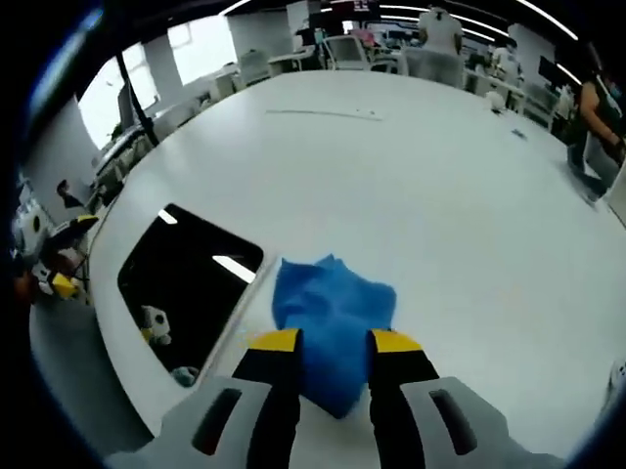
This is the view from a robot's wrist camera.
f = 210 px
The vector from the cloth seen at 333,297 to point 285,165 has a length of 209 mm.
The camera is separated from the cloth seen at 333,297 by 141 mm.
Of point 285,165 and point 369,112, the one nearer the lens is point 285,165.
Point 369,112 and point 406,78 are 551 mm apart.
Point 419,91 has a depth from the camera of 495 mm.
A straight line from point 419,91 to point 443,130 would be 331 mm long.
